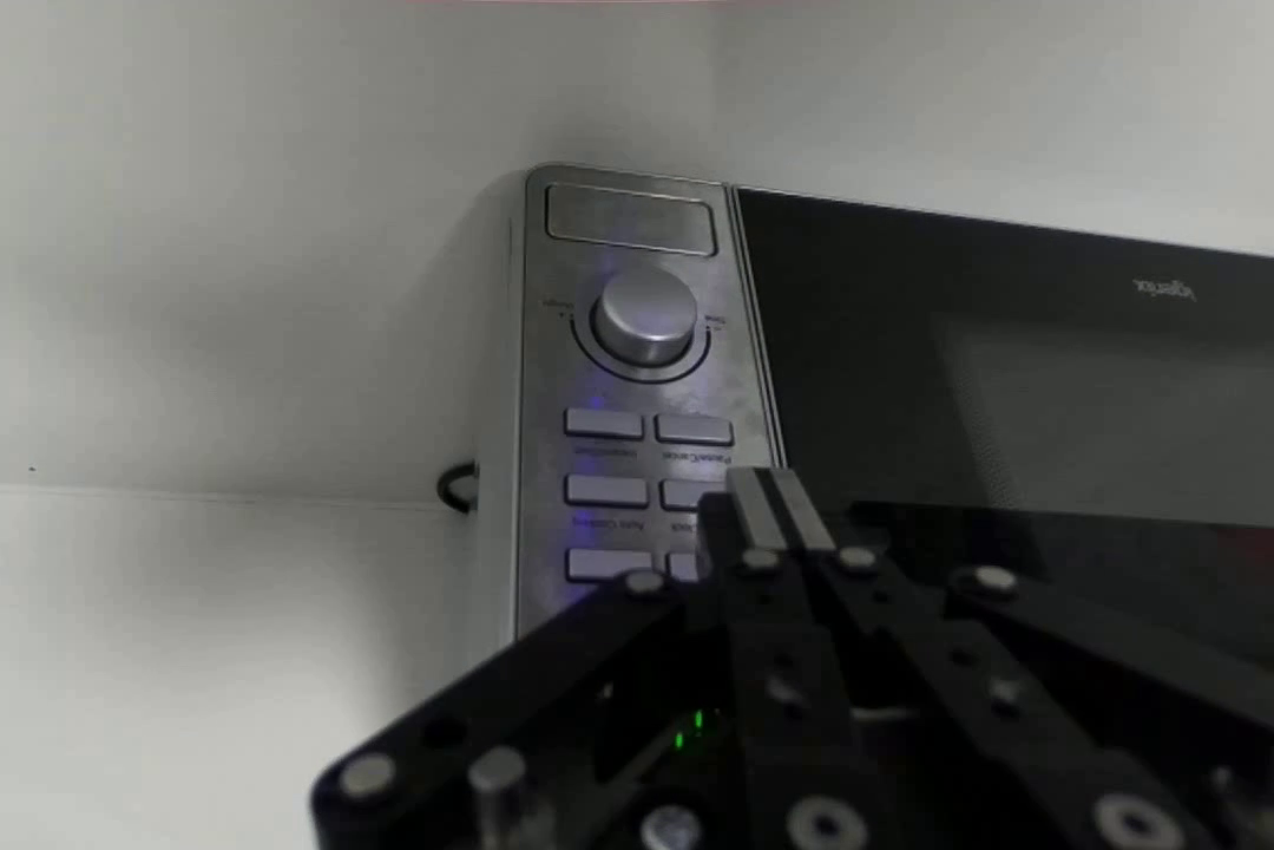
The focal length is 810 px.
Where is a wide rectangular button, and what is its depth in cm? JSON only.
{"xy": [605, 491], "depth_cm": 22.0}
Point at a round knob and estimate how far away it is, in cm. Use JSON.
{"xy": [647, 305], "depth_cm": 24.5}
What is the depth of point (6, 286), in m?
0.345
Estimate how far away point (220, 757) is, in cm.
43.5
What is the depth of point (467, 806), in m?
0.086
